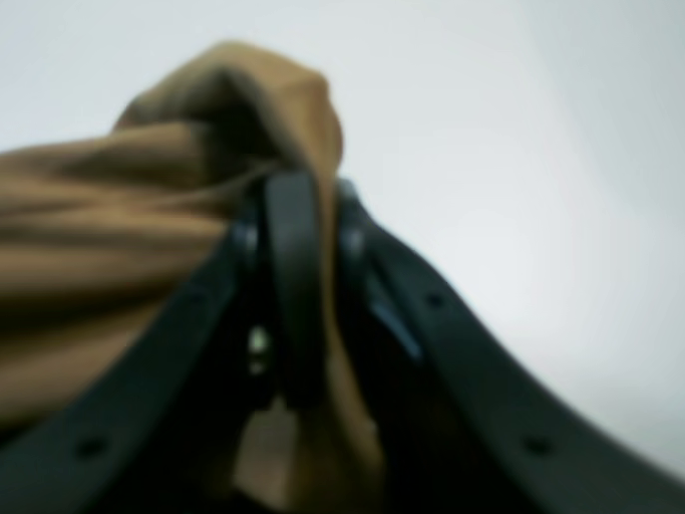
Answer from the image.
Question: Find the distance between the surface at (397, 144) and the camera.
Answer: 20.2 cm

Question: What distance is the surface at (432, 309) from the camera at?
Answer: 8.2 cm

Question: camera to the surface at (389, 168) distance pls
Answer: 19.8 cm

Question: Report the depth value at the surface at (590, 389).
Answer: 16.3 cm

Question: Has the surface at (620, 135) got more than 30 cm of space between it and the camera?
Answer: no

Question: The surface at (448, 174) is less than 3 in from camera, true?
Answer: no

